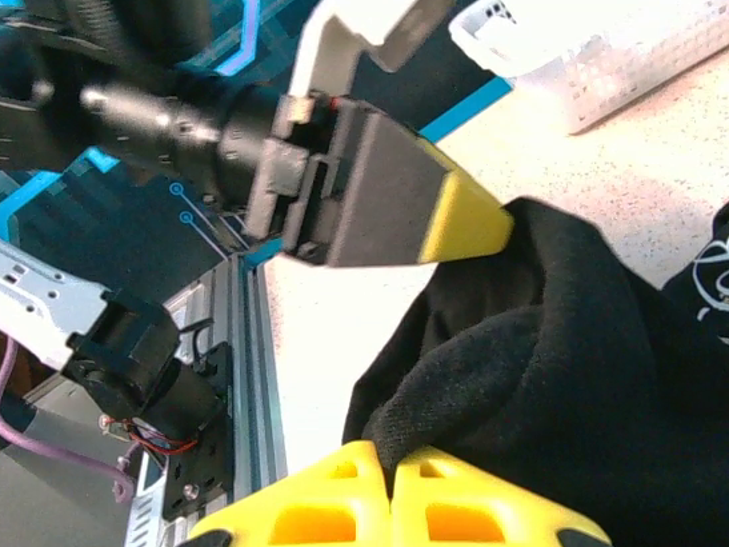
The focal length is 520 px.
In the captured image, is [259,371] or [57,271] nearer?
[57,271]

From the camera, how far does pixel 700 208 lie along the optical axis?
36.4 cm

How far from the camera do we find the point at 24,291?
401mm

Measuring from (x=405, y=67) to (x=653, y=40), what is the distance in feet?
1.10

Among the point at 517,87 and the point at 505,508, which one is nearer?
the point at 505,508

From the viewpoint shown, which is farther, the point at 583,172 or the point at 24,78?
the point at 583,172

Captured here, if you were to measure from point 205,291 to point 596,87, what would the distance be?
545 millimetres

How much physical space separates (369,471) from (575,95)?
475mm

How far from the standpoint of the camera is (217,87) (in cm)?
22.7

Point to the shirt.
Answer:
(596, 366)

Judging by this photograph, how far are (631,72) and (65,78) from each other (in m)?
0.45

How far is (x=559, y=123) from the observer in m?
0.51

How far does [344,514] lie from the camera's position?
71 mm

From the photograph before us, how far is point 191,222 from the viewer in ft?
2.45

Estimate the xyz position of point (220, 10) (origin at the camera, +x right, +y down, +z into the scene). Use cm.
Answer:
(-17.2, -31.6, 63.2)

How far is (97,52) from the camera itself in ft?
0.68

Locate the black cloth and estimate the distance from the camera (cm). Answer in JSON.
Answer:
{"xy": [389, 467], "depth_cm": 8.1}

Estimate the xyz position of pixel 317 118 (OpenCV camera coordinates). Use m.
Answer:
(-0.018, -0.060, 0.204)

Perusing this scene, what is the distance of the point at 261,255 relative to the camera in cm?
75.3
